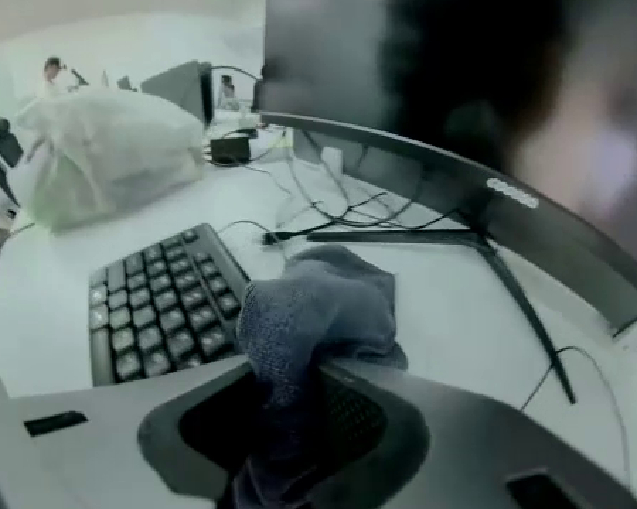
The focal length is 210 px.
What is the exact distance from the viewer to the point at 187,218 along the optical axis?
0.247 metres

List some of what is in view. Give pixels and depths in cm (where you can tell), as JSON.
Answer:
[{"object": "keyboard", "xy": [156, 306], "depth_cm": 12.7}, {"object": "dark monitor", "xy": [503, 82]}, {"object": "cloth", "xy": [314, 314], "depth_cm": 9.8}]

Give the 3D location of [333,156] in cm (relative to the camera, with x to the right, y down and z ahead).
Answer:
(2.9, -17.3, 35.8)

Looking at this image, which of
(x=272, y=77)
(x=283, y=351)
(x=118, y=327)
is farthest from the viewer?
(x=272, y=77)

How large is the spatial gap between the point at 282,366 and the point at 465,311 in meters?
0.184

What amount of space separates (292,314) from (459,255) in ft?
0.787

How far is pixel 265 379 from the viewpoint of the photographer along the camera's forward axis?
0.275ft

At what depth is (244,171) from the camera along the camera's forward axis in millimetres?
381

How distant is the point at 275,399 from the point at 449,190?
0.325 m

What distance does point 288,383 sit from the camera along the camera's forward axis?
0.084m

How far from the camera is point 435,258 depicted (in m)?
0.237

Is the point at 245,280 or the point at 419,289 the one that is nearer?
the point at 245,280

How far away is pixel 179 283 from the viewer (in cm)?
14.4

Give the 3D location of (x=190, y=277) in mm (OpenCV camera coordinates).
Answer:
(-100, 19, 149)

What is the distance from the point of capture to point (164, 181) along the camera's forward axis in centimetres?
27.7

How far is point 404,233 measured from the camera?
0.242 m

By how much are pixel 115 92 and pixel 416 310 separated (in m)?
0.473

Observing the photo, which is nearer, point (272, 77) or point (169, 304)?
point (169, 304)
